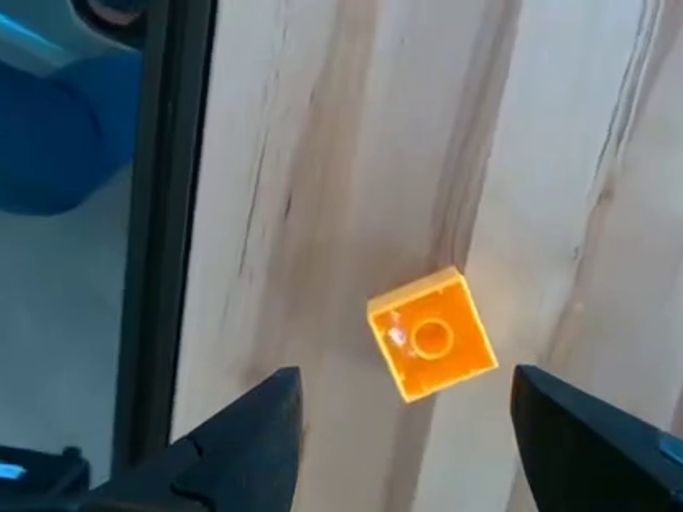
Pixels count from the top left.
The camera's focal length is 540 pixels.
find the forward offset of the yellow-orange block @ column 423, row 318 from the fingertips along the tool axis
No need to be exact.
6cm.

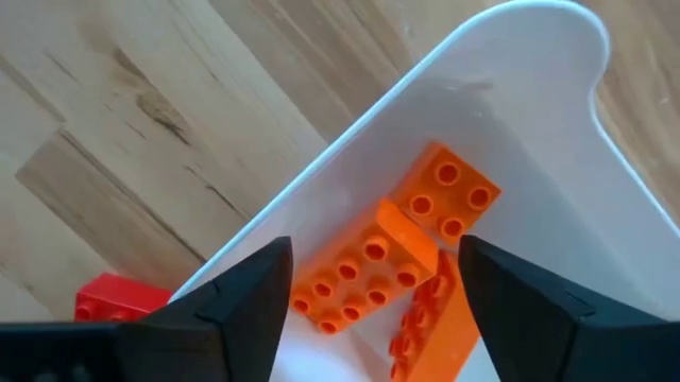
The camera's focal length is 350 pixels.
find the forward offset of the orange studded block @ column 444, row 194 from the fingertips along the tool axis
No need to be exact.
3cm.

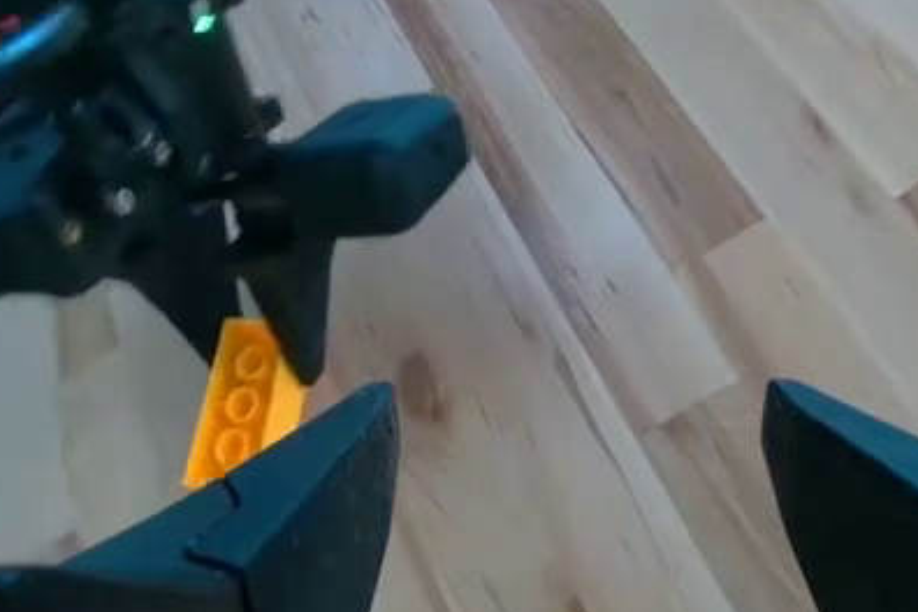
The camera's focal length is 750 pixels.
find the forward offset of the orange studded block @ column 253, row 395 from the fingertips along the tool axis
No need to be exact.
14cm.

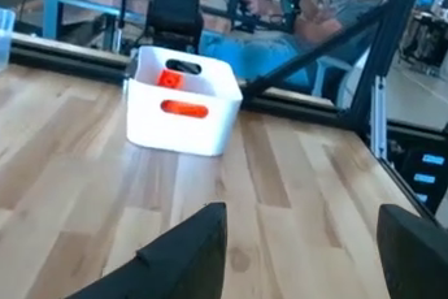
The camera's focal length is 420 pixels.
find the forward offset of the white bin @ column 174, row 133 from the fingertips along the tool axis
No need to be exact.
40cm.

